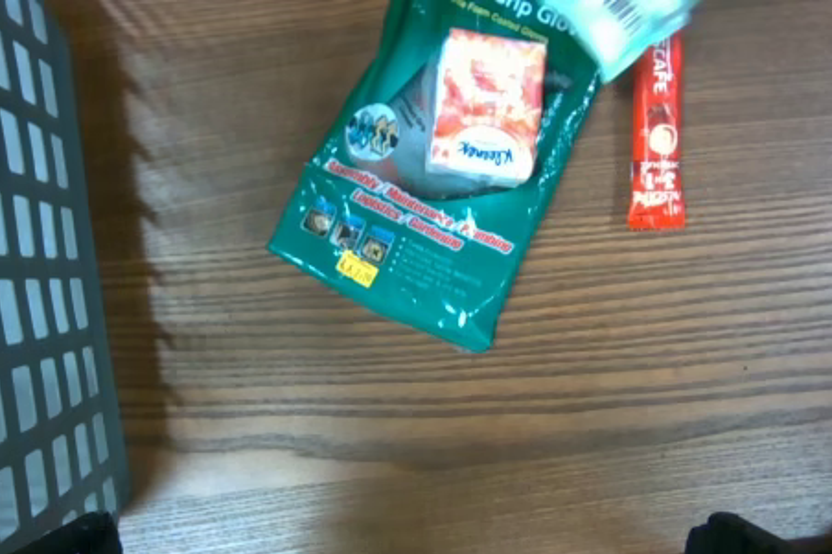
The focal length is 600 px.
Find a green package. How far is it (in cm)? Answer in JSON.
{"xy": [409, 232], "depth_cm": 33.3}
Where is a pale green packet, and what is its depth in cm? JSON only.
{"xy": [619, 26], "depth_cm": 31.3}
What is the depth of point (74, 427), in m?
0.284
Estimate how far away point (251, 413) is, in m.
0.367
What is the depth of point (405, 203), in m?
0.330
